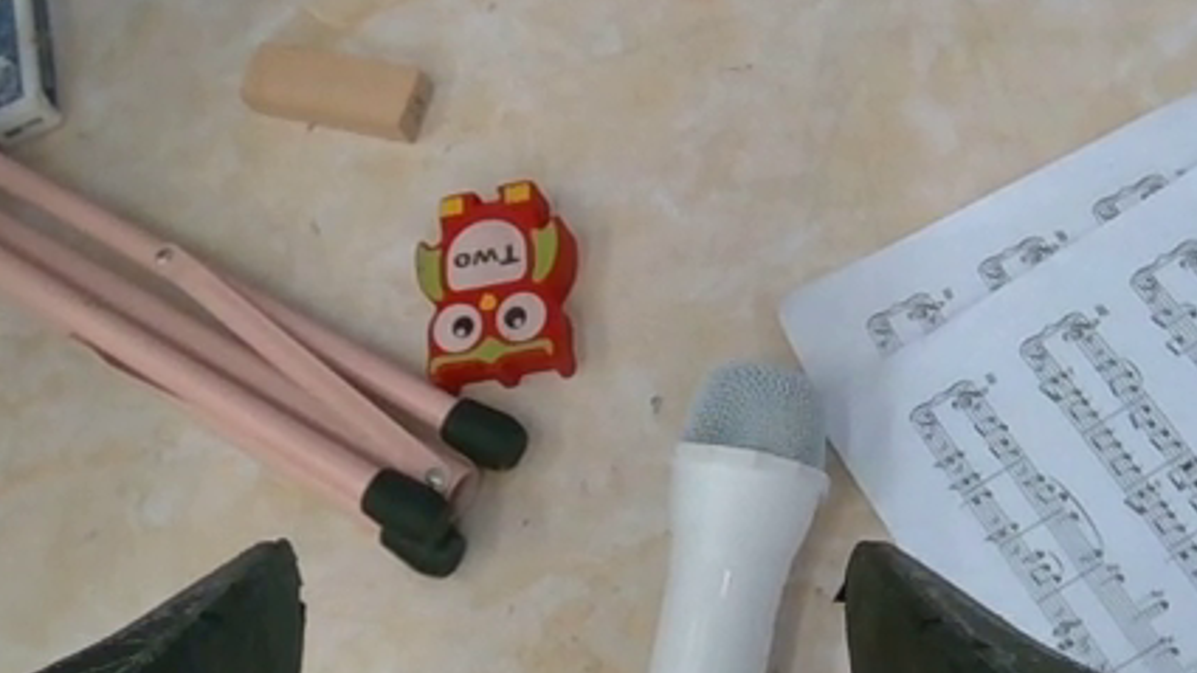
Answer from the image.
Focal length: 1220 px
After rotating the picture a whole turn, is the red owl toy on the left or right of the white microphone?
=> left
If the wrist camera were rolled a full turn about its viewing axis before the shot, which side of the white microphone would the red owl toy appear on, right or left?
=> left
In image coordinates where y increases downward, which object has the smaller y value: the red owl toy or the white microphone?
=> the red owl toy
